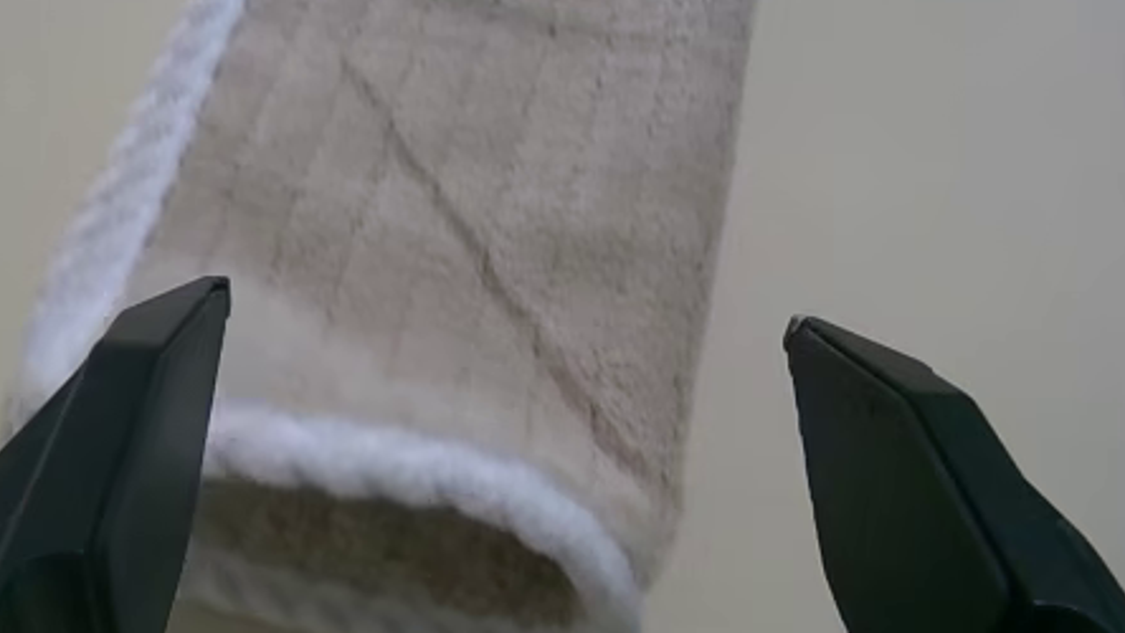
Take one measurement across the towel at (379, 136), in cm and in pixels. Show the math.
True size ~ 12.2 cm
Edge pixels: (140, 101), (726, 189)
Apparent size = sqrt((726 - 140)**2 + (189 - 101)**2) = 593 px
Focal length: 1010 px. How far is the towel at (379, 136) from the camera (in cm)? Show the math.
Depth = focal length * true size / apparent size = 1010 * 12.2 / 593 = 20.8 cm
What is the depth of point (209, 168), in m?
0.198
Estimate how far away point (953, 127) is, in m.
0.222
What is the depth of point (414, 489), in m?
0.128
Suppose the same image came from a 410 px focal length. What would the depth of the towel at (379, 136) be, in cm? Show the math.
Depth = focal length * true size / apparent size = 410 * 12.2 / 593 = 8.4 cm
